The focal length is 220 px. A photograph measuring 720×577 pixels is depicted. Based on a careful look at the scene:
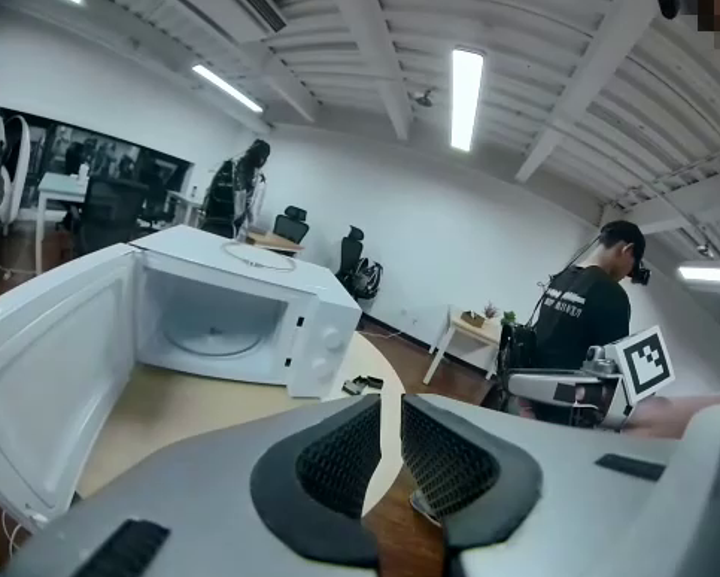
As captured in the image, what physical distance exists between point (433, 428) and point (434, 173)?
3.337m

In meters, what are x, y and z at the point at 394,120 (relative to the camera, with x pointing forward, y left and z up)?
(2.488, -0.389, 2.189)

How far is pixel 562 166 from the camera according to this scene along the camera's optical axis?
2000 millimetres

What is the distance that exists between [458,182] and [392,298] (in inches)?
73.80

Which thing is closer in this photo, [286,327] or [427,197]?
[286,327]

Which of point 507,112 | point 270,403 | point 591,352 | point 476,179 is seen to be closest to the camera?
point 591,352

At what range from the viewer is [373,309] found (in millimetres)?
3290

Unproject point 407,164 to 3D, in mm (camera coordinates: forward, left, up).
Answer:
(2922, -647, 1778)

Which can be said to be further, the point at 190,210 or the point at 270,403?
the point at 190,210

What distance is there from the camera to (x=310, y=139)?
3.452 metres

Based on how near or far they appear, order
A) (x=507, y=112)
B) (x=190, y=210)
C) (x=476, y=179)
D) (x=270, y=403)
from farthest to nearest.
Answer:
(x=190, y=210)
(x=476, y=179)
(x=507, y=112)
(x=270, y=403)

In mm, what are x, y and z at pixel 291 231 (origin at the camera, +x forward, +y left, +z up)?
(3157, 990, 806)

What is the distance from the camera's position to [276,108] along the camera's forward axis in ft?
11.777

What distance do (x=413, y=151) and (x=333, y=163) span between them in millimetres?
1279

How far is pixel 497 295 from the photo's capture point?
8.710 feet

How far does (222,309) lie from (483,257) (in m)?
2.931

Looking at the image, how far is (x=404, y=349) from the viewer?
2.864 meters

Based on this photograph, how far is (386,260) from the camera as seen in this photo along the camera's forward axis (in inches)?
123.92

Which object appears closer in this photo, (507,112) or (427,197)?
(507,112)

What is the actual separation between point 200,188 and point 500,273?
5291 millimetres

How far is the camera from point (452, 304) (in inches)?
113.41

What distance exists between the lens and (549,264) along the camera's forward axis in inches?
93.12

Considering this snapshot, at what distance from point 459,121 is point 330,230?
92.37 inches
